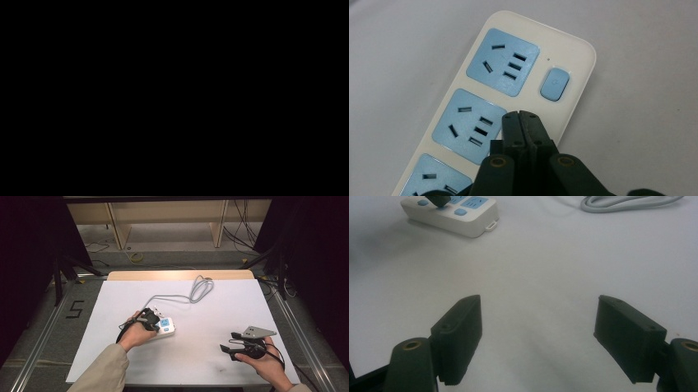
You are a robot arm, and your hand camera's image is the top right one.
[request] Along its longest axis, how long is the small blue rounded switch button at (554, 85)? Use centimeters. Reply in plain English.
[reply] 1.8 cm.
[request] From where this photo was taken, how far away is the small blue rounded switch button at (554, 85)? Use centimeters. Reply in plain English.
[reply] Roughly 11.6 cm from the viewpoint.
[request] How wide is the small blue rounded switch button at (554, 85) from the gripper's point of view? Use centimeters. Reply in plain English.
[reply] Somewhere near 1.2 cm.
